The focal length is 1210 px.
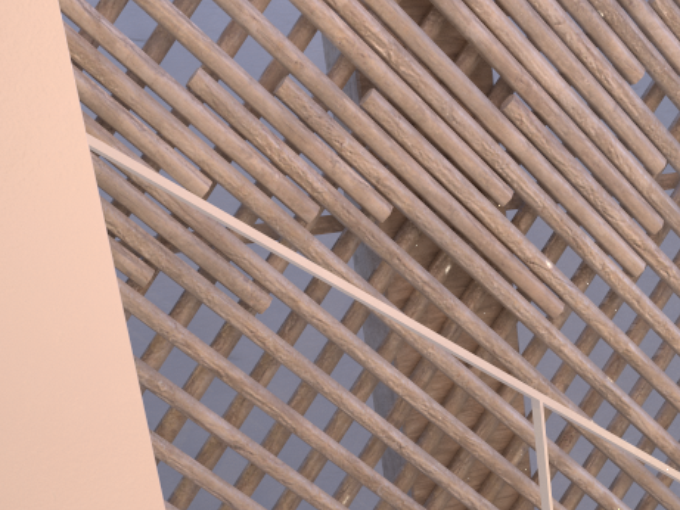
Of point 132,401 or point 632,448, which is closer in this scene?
point 132,401

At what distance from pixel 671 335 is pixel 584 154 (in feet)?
1.19

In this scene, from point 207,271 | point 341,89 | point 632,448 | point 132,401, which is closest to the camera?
point 132,401

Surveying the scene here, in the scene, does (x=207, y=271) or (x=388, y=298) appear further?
(x=388, y=298)

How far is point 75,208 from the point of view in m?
0.53

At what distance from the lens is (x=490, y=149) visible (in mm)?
2141

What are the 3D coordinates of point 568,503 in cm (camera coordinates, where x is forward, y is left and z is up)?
(227, -43, -45)

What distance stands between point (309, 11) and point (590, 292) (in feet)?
6.68

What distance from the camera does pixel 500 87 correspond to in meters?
2.22

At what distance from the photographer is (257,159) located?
6.56 ft

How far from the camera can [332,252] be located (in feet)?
6.71

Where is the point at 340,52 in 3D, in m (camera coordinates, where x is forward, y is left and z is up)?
(2.14, -0.01, 0.30)

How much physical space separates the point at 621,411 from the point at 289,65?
82 centimetres

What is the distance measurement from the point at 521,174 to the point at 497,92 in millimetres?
146

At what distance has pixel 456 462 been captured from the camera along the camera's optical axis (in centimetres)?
219

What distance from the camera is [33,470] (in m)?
0.52

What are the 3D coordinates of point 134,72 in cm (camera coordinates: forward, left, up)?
(195, 28, 23)

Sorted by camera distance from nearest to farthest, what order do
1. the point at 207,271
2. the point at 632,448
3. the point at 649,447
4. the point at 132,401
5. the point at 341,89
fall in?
the point at 132,401 → the point at 632,448 → the point at 207,271 → the point at 341,89 → the point at 649,447

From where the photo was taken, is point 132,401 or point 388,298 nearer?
point 132,401

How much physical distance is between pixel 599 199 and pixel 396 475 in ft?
1.94

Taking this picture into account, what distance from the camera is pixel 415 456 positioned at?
2.08 meters

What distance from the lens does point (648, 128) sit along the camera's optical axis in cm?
226

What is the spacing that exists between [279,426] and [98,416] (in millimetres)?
1552
